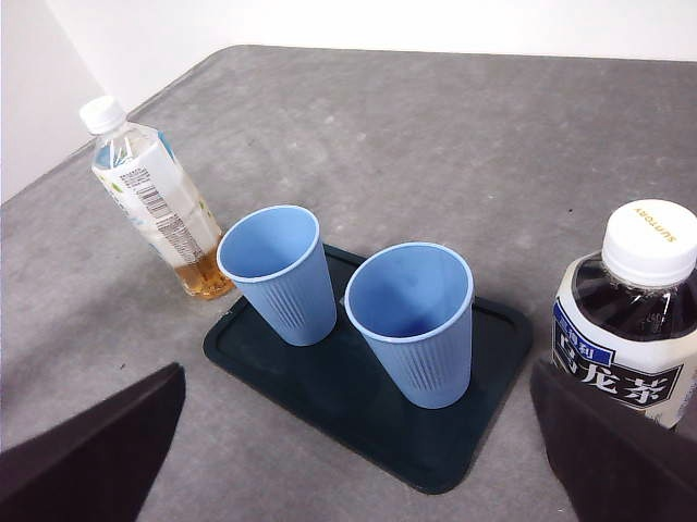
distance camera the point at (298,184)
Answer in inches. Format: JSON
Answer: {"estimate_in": 24.1}
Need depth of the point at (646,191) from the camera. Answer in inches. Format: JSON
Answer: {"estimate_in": 18.1}
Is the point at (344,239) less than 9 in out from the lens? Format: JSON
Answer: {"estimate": false}
